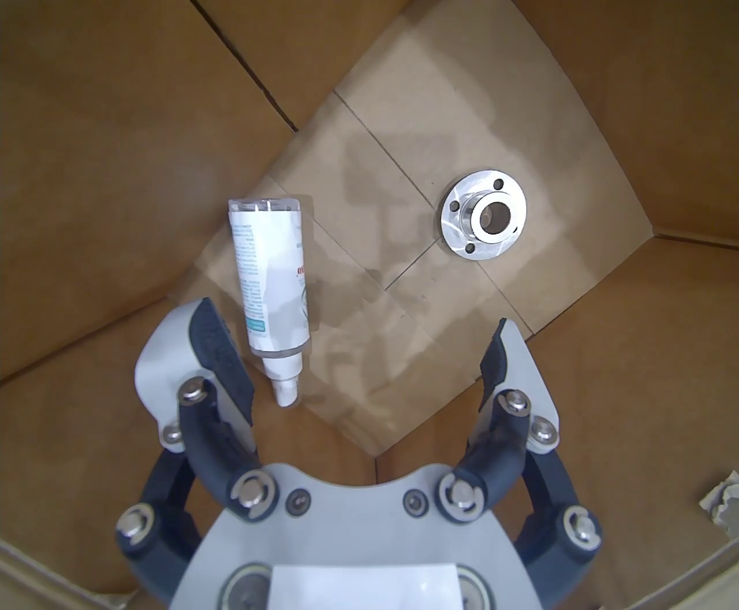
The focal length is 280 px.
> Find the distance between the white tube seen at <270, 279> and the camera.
15.6 cm
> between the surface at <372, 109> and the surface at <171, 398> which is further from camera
the surface at <372, 109>
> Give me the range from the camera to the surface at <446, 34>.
15.0 cm
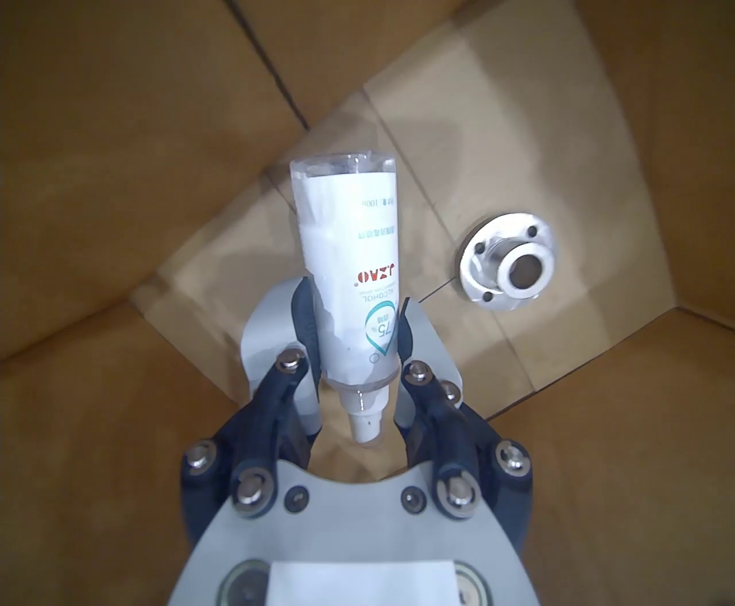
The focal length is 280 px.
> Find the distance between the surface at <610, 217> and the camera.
15.2 cm
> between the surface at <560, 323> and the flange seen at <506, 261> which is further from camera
the surface at <560, 323>
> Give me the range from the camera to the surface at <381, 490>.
6.0 cm
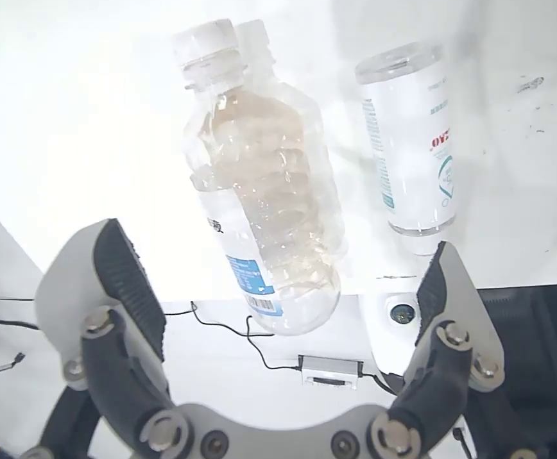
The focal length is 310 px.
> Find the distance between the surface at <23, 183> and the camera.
25.1 cm
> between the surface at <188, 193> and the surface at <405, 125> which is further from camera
the surface at <188, 193>
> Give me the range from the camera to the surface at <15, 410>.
265.4 cm
